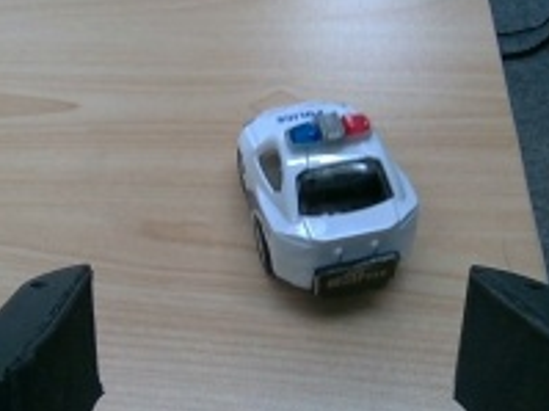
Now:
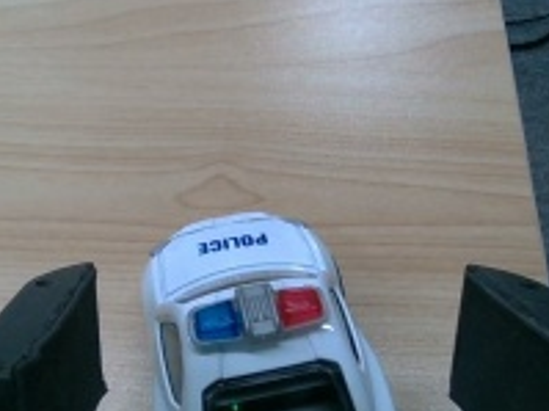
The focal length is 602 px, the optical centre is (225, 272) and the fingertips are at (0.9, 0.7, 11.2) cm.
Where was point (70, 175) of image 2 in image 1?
[168, 94]
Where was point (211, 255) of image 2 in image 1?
[286, 122]
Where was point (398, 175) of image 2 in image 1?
[411, 88]
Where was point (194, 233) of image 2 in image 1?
[271, 113]
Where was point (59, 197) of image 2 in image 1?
[162, 108]
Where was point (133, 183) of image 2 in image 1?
[216, 97]
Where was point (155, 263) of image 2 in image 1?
[248, 129]
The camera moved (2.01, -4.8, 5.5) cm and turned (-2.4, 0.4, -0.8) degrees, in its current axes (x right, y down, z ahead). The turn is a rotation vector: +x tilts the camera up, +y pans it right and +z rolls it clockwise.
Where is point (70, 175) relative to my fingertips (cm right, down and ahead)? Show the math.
In image 1: (168, 94)
Lens distortion: small
With the camera's turn undone = (168, 94) rotated by (2.4, -0.4, 0.8) degrees = (166, 65)
Shift in y = 65 - 175 = -110 px
Pixels from centre = 65 - 272 = -207 px
Depth = (focal length * move down - pixels from centre * move ahead) / shift = (602 * (-4.8) - (-207) * 5.5) / (-110) = (-2889.6 - (-1138.5)) / (-110) = -1751.1 / (-110) = 15.9 cm
Right of the camera = (x - centre x) * depth / focal length = (70 - 225) * 15.9 / 602 = -4.1 cm
Down from the camera = (y - centre y) * depth / focal length = (175 - 272) * 15.9 / 602 = -2.6 cm
From the fingertips = (right, down, depth) - fingertips = (-4.1, -2.6, 15.9) - (0.9, 0.7, 11.2) = (-5.0, -3.3, 4.7) cm
Between the fingers? no
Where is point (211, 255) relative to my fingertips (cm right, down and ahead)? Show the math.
In image 1: (286, 122)
Lens distortion: small
With the camera's turn undone = (286, 122) rotated by (2.4, -0.4, 0.8) degrees = (285, 96)
Shift in y = 96 - 255 = -159 px
Pixels from centre = 96 - 272 = -176 px
Depth = (focal length * move down - pixels from centre * move ahead) / shift = (602 * (-4.8) - (-176) * 5.5) / (-159) = (-2889.6 - (-968)) / (-159) = -1921.6 / (-159) = 12.1 cm
Right of the camera = (x - centre x) * depth / focal length = (211 - 225) * 12.1 / 602 = -0.3 cm
Down from the camera = (y - centre y) * depth / focal length = (255 - 272) * 12.1 / 602 = -0.3 cm
From the fingertips = (right, down, depth) - fingertips = (-0.3, -0.3, 12.1) - (0.9, 0.7, 11.2) = (-1.2, -1.0, 0.9) cm
Between the fingers? maybe
